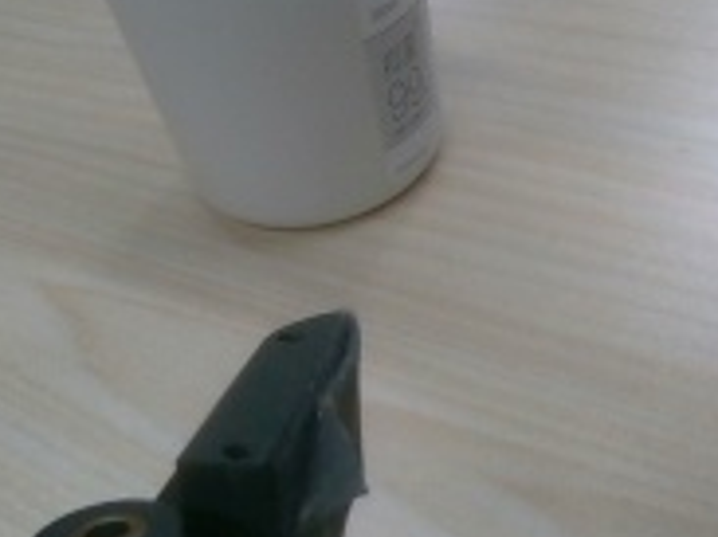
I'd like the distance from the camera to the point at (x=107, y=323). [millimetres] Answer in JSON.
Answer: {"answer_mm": 210}
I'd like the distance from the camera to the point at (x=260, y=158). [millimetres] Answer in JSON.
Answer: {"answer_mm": 207}
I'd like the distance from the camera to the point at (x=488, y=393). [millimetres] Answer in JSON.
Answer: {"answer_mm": 170}
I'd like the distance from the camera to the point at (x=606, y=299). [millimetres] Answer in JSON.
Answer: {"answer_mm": 182}
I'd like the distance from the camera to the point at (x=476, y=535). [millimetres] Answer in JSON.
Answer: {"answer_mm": 148}
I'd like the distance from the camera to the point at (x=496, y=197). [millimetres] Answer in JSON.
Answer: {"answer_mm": 215}
